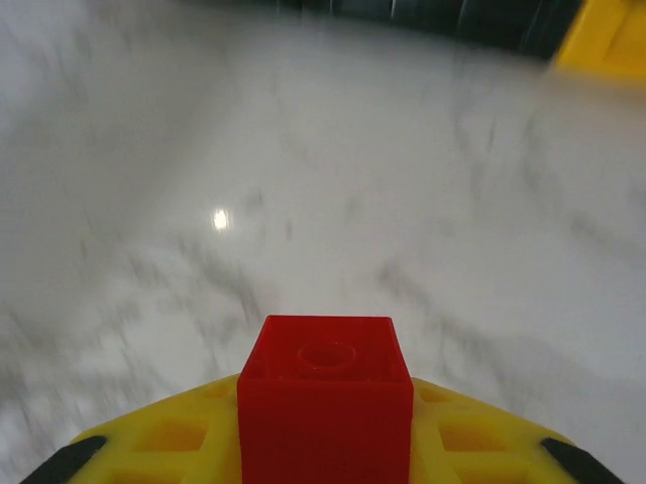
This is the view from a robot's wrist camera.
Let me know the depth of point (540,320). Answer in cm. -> 19.3 centimetres
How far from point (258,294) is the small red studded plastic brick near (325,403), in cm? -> 15.9 centimetres
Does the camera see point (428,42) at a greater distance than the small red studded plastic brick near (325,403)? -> yes
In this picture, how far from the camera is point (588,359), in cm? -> 18.8 centimetres
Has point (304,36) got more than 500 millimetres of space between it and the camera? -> no
